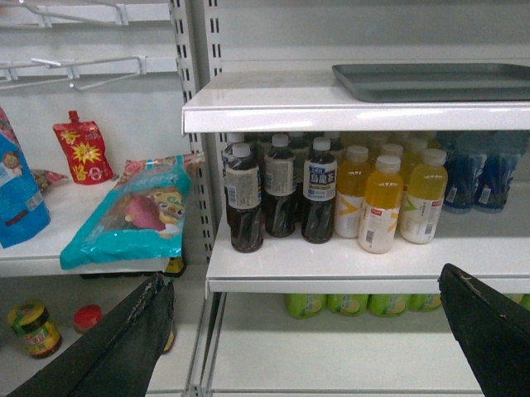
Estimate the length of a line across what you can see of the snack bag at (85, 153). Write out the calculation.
Real size ≈ 17.6 cm
Edges: (69, 111), (97, 183)
Size in the image = √((97 − 69)² + (183 − 111)²) = 77 px
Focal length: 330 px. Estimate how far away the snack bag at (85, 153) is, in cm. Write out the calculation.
Depth = focal length × real size / size in the image = 330 × 17.6 / 77 = 75.4 cm
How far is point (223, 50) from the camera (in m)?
0.739
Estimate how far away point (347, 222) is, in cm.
66.8
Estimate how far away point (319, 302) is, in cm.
81.9
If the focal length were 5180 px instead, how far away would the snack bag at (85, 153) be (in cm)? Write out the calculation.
Depth = focal length × real size / size in the image = 5180 × 17.6 / 77 = 1184.0 cm
